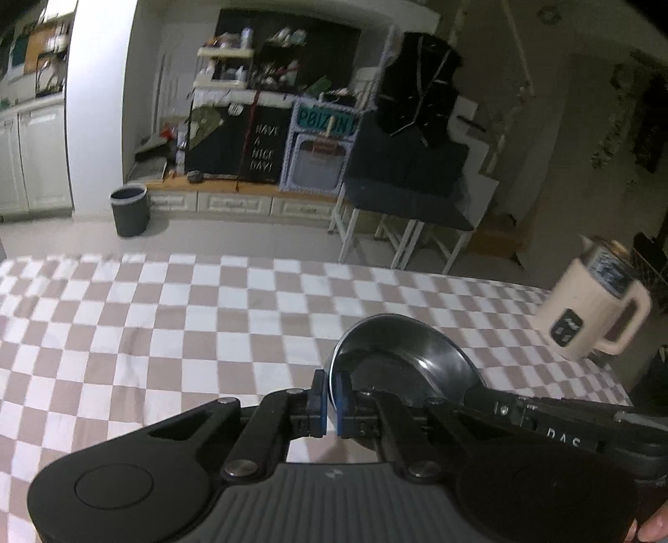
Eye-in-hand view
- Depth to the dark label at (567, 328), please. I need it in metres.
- 0.45 m.
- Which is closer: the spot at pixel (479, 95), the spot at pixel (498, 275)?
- The spot at pixel (479, 95).
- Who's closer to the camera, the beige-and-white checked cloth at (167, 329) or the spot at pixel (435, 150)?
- The beige-and-white checked cloth at (167, 329).
